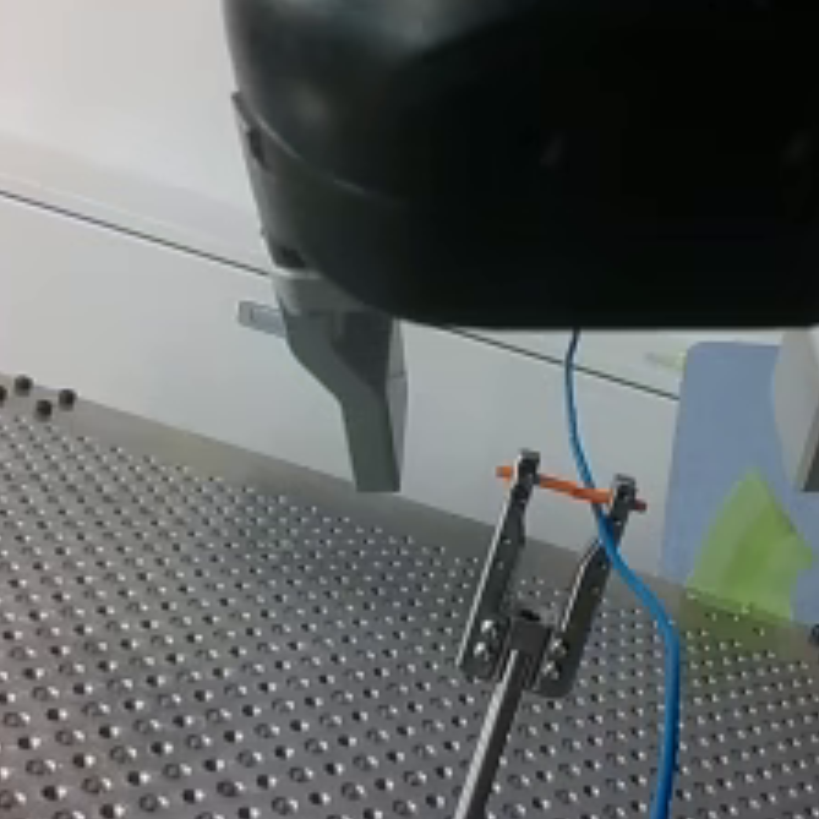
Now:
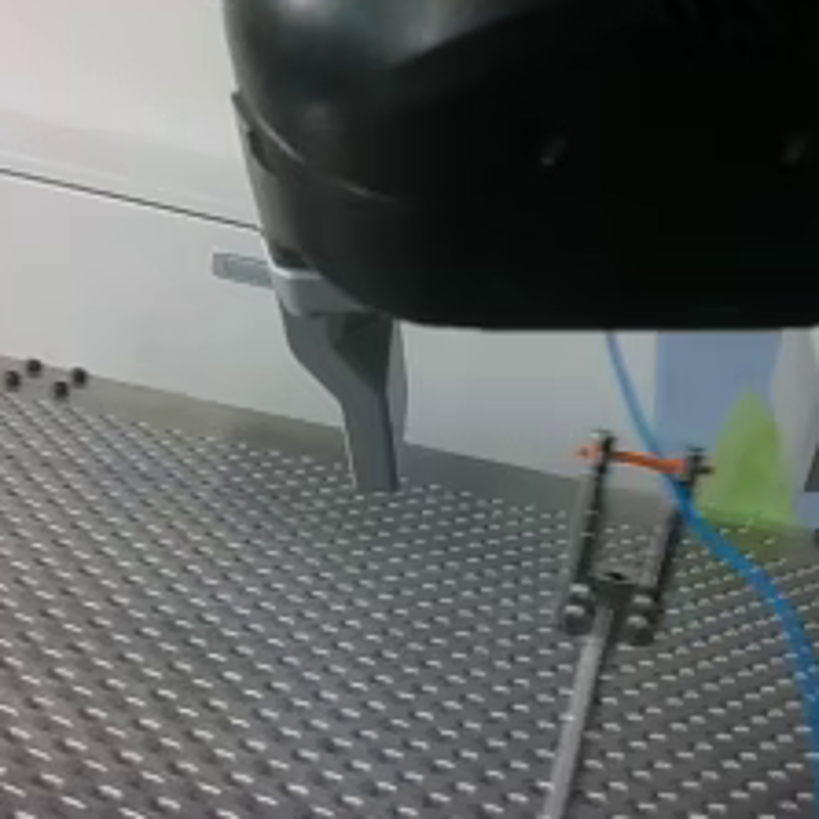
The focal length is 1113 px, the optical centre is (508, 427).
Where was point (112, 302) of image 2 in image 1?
[134, 340]
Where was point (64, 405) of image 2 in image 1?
[43, 423]
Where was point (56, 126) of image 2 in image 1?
[106, 167]
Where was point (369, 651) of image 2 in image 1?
[297, 696]
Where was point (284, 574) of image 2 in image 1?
[227, 609]
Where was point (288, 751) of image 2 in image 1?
[180, 789]
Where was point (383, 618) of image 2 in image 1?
[320, 664]
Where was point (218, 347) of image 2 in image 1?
[234, 392]
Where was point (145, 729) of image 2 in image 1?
[32, 750]
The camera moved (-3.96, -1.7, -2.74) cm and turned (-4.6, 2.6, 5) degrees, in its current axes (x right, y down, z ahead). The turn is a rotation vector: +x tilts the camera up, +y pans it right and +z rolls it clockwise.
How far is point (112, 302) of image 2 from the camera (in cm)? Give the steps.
In image 1: (134, 340)
Lens distortion: small
Corrected for the turn = (134, 340) rotated by (4.6, -2.6, -5) degrees = (63, 283)
Disparity in x = 63 − 112 = -49 px
Pixels from centre = 63 − 508 = -445 px
Depth = (focal length × move right − pixels from centre × move ahead) / disparity = (1113 × (-3.96) − (-445) × (-2.74)) / (-49) = (-4407.48 − 1219.3) / (-49) = -5626.78 / (-49) = 114.8 cm
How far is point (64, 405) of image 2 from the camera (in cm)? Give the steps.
In image 1: (43, 423)
Lens distortion: small
Corrected for the turn = (43, 423) rotated by (4.6, -2.6, -5) degrees = (-21, 376)
Disparity in x = -21 − 64 = -85 px
Pixels from centre = -21 − 508 = -529 px
Depth = (focal length × move right − pixels from centre × move ahead) / disparity = (1113 × (-3.96) − (-529) × (-2.74)) / (-85) = (-4407.48 − 1449.46) / (-85) = -5856.94 / (-85) = 68.9 cm
